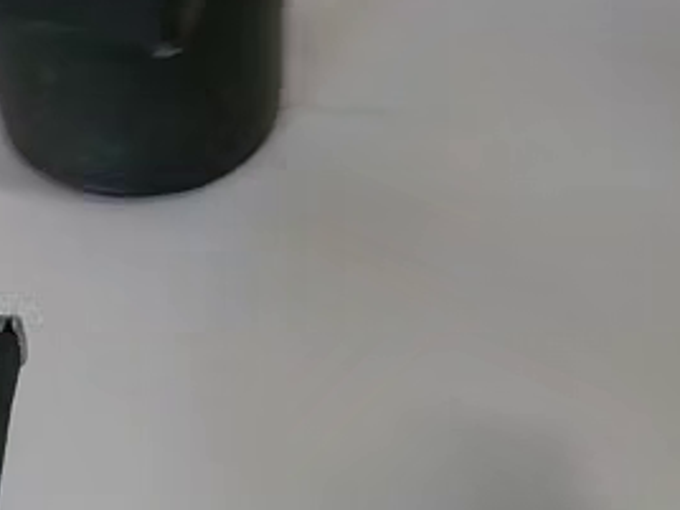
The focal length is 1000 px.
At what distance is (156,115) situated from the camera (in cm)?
14.4

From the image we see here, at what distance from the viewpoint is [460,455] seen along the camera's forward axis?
124mm

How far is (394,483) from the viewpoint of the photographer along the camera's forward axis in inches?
4.79

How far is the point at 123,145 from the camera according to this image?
0.147m

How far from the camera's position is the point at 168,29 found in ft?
0.388

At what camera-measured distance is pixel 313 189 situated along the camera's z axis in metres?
0.154

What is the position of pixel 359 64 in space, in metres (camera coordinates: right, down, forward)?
(0.003, -0.032, 0.171)

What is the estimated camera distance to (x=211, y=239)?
14.7 centimetres

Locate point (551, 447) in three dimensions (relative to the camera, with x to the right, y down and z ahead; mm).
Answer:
(25, 23, 123)

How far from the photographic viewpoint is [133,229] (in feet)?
0.485

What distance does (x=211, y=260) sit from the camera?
5.68 inches
